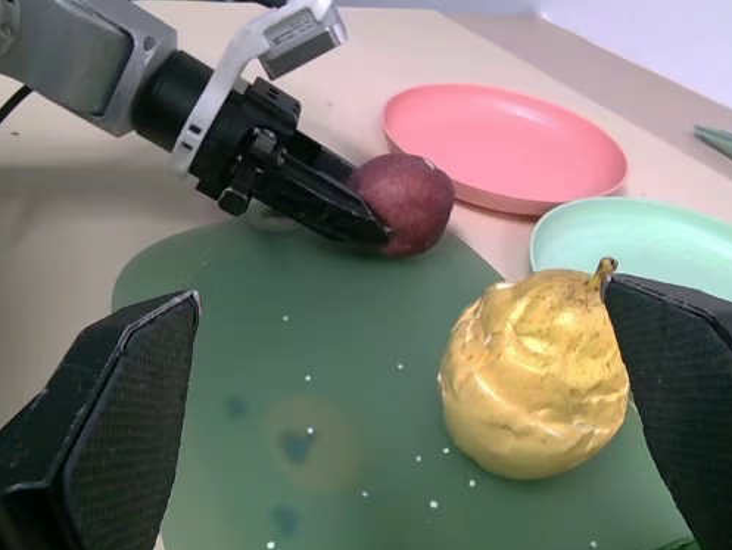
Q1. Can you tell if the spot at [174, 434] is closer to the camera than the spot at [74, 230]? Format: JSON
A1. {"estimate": true}

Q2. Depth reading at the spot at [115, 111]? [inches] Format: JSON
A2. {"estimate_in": 10.7}

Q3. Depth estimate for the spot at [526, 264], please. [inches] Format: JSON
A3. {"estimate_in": 14.1}

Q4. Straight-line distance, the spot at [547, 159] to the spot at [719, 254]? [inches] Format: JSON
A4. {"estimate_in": 5.8}

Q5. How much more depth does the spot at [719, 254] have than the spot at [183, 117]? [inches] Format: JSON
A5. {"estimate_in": 4.3}

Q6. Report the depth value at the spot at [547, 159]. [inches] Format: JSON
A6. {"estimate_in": 18.7}

